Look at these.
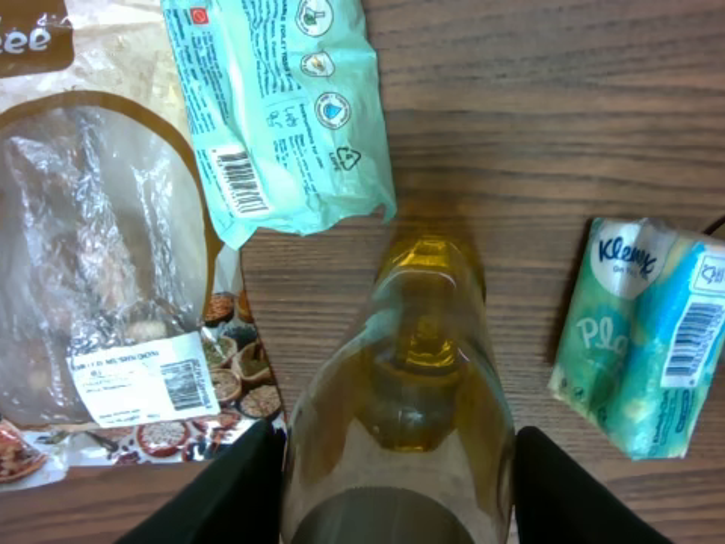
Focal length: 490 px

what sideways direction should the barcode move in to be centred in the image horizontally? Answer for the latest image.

Left.

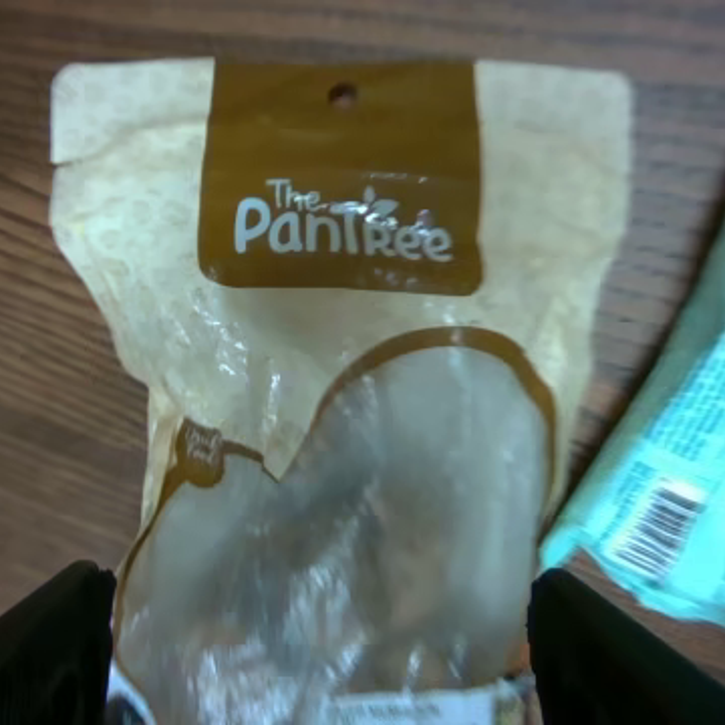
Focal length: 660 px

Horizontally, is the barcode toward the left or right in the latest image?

Right.

